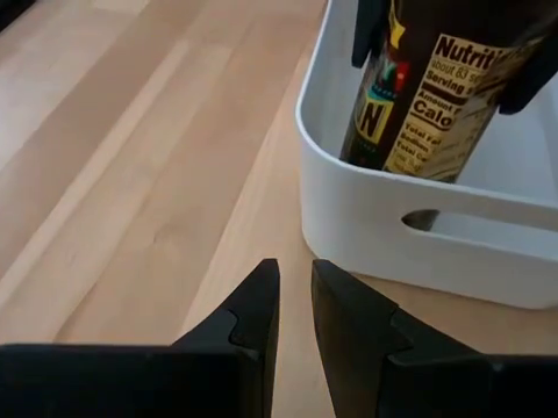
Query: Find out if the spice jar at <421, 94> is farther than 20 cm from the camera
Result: no
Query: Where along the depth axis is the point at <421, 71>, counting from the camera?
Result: 10.9 cm
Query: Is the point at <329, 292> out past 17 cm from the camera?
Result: no
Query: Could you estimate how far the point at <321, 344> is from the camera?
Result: 9.4 cm
